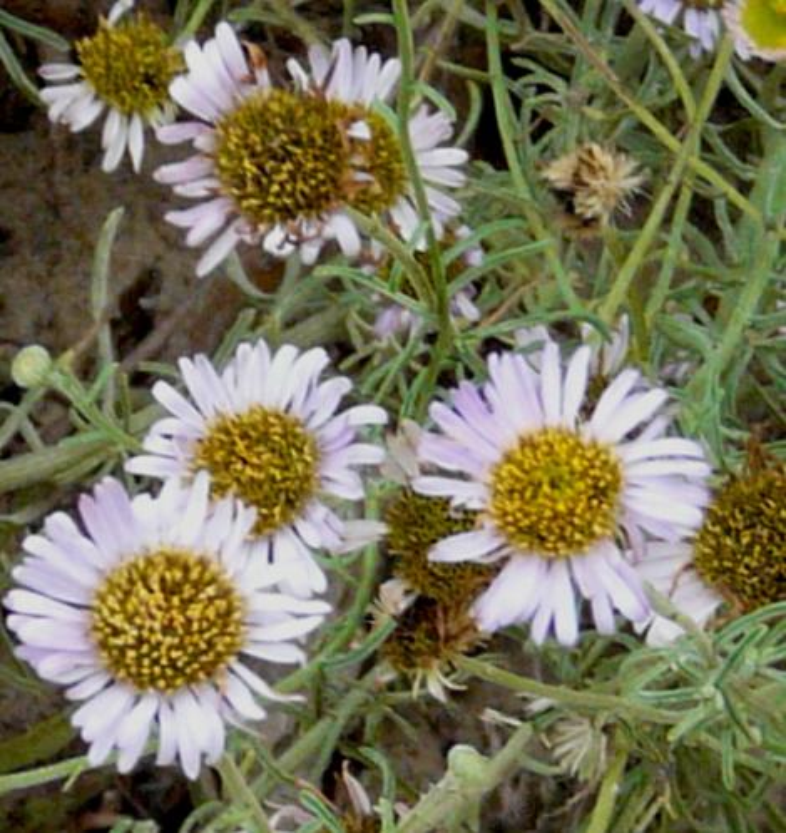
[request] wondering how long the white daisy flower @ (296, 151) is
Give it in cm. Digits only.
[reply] 3.1
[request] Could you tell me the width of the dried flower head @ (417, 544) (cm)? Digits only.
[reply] 1.2
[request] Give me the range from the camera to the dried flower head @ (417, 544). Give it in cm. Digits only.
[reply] 29.3
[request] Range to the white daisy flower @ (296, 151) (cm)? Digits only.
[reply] 29.4
